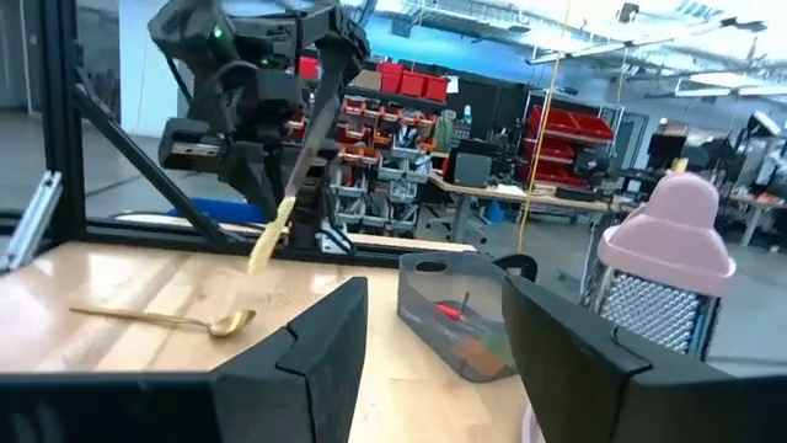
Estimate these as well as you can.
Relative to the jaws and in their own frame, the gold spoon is 20.5 centimeters to the left, 20.9 centimeters down and 28.0 centimeters forward.
